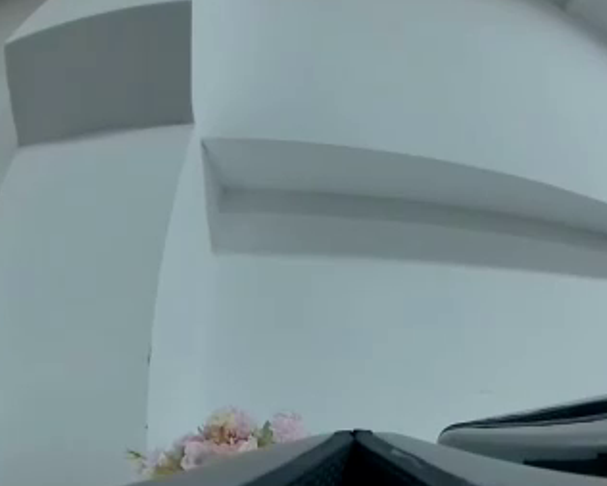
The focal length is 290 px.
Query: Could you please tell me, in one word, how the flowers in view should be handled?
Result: Gently
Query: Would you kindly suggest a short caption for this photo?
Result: Pink flowers below a pale wall
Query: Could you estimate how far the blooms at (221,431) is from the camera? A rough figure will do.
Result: ~25 centimetres
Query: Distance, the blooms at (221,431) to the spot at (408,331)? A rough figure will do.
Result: ~41 centimetres
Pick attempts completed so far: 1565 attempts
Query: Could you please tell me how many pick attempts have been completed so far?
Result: So far, 1565 pick attempts have been completed.
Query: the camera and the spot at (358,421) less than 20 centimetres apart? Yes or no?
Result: no
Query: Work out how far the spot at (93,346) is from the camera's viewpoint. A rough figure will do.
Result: ~33 centimetres
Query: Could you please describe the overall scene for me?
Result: The view is mostly filled by pale walls with recessed or stepped sections, seen through a lens that makes straight lines look curved. Some pale pink flowers with a little greenery peek up near the bottom, beside dark and grey parts along the lower edge. A light-coloured object with a dark edge is partly visible at the lower right.
